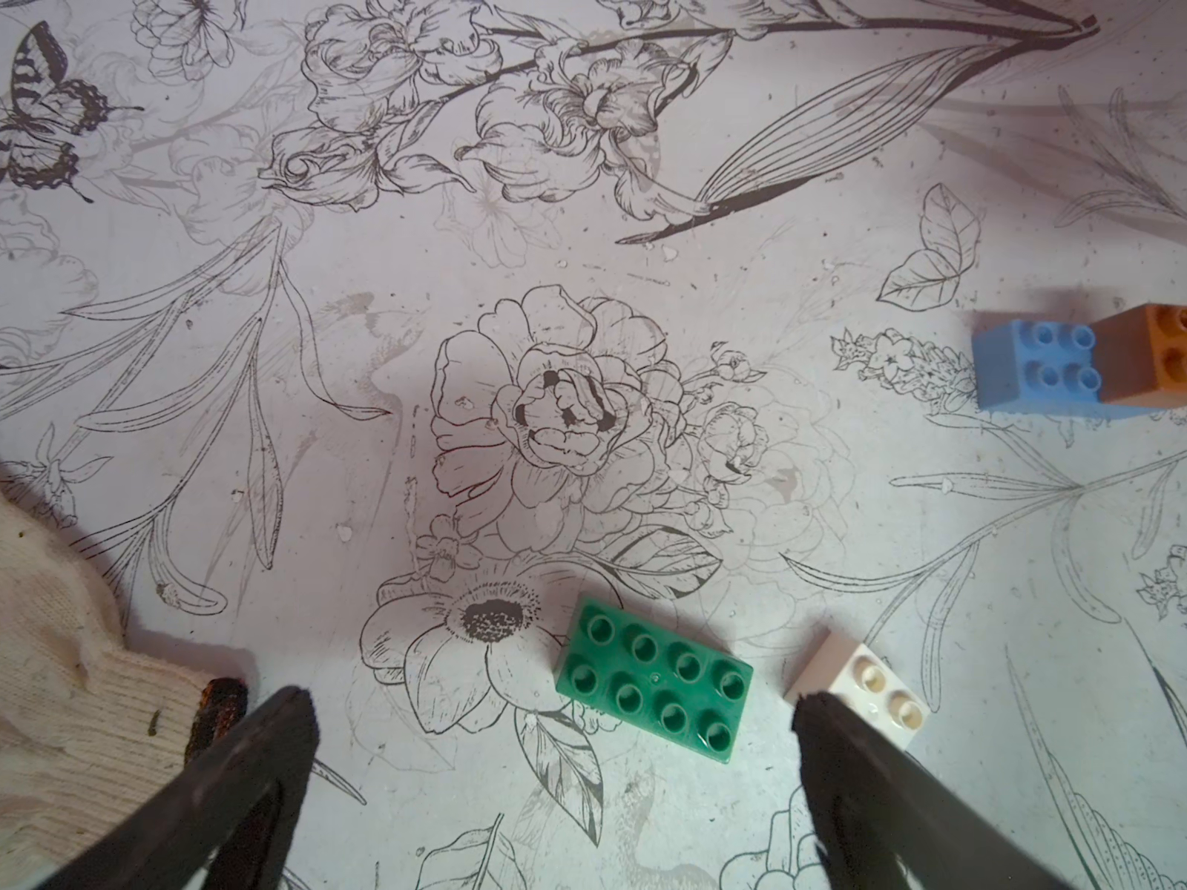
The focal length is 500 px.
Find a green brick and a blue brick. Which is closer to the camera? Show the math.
Green brick: at (673, 687), depth ~ 17.3 cm
Blue brick: at (1035, 368), depth ~ 19.9 cm
Compare the depths: 17.3 < 19.9
Closer: green brick
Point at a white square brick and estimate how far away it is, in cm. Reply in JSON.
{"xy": [846, 672], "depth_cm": 17.7}
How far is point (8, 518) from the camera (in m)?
0.184
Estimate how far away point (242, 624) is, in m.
0.190
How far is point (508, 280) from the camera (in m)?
0.217
